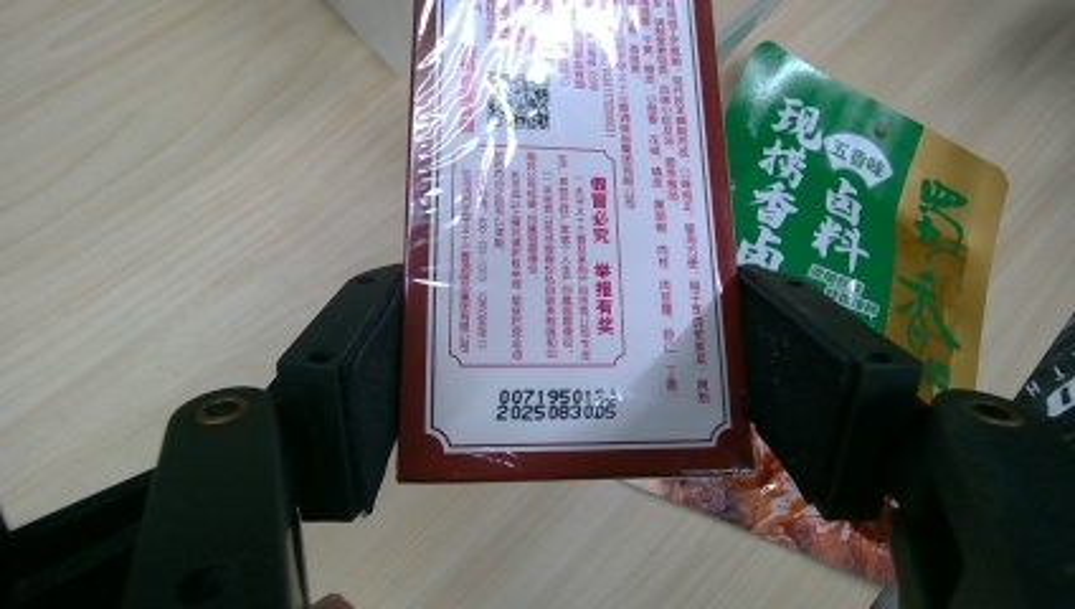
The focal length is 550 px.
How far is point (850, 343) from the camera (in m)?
0.069
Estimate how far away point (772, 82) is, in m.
0.277
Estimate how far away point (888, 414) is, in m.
0.067
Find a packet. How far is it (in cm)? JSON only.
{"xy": [571, 361], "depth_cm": 8.3}
